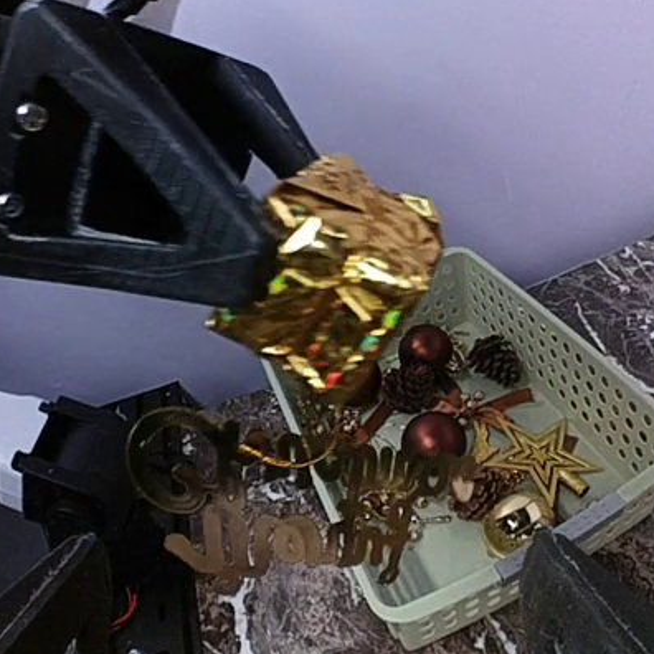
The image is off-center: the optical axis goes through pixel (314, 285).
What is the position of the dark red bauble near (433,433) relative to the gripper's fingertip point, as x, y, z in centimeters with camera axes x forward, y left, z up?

29.4, -8.5, -5.3

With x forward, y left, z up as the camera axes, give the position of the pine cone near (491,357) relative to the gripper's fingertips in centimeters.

36.1, -14.8, -0.8

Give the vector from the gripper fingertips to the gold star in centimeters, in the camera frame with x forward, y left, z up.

28.5, -16.4, -7.3

